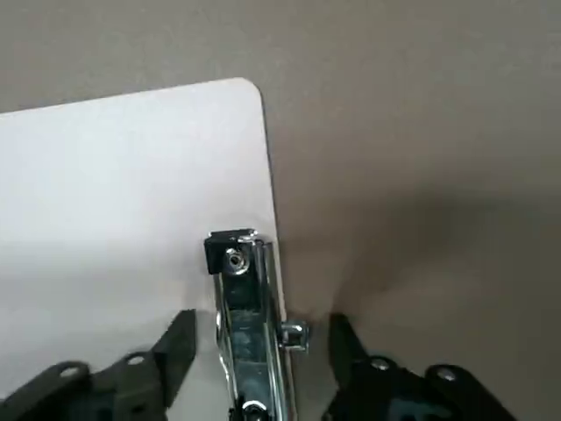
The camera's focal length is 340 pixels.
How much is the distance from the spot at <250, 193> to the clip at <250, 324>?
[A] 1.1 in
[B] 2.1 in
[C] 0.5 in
B
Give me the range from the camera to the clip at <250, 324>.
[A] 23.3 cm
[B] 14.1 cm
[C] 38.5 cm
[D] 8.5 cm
B
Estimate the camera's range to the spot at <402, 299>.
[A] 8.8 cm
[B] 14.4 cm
B
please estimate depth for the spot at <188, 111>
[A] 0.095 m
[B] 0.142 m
B
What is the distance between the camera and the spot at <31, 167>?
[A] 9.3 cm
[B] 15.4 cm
B
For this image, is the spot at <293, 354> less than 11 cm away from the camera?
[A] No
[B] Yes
A
